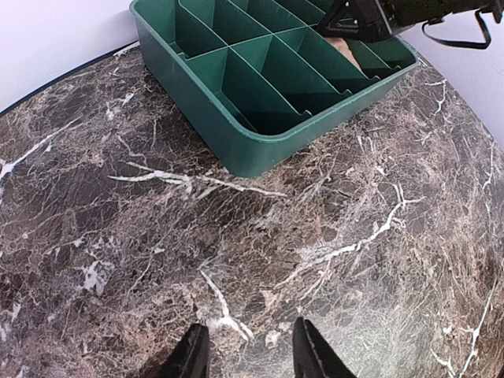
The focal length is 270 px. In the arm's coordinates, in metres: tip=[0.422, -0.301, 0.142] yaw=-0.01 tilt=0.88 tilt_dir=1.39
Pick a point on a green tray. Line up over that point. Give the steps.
Green tray: at (261, 86)
Going straight down, the gripper lands at: (218, 320)
Gap right in the image: about 0.027 m
Gap up in the image: about 0.195 m
Image right, in the arm's axes = (cos(yaw), sin(yaw)) = (cos(-0.01), sin(-0.01)) = (1.000, -0.010)
Image up, in the arm's axes = (-sin(yaw), cos(yaw)) = (0.010, 1.000)
Move = gap right * image right + gap up * image up = 0.027 * (1.000, -0.010) + 0.195 * (0.010, 1.000) = (0.029, 0.195) m
Target = tip + move = (0.422, -0.301) + (0.029, 0.195) = (0.451, -0.106) m
Distance to move = sqrt(0.029^2 + 0.195^2) = 0.197 m
Lined up to begin with (within 0.02 m)? 0.197 >= 0.02, so no
